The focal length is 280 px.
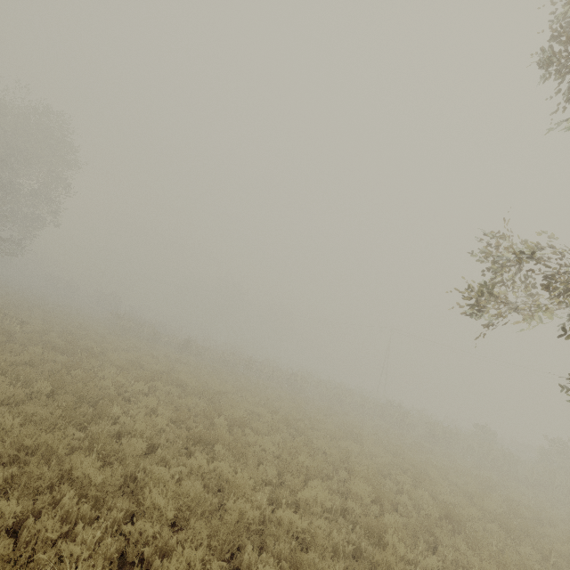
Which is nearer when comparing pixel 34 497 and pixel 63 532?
pixel 63 532

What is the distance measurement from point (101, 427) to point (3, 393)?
8.14ft

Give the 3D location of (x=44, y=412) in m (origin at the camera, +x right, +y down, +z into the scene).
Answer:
(-5.45, 2.89, 6.45)

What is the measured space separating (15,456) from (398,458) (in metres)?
13.7

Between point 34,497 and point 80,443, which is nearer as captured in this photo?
point 34,497

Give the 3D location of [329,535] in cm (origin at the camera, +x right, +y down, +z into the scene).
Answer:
(88, 500, 568)

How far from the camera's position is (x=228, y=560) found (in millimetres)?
4566

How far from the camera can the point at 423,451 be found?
15781mm

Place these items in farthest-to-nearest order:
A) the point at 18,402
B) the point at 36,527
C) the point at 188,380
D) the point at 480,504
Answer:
the point at 188,380, the point at 480,504, the point at 18,402, the point at 36,527

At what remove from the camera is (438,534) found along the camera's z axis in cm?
691

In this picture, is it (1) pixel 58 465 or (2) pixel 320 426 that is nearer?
(1) pixel 58 465

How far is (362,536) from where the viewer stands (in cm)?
590

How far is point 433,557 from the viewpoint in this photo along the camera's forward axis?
613 centimetres

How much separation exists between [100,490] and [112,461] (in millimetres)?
925

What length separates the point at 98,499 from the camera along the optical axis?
186 inches

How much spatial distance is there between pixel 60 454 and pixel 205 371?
13.7 metres

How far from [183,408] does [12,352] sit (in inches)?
261

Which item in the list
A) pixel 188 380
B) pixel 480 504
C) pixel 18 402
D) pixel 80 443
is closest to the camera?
pixel 80 443

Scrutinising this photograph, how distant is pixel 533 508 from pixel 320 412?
10.8 m
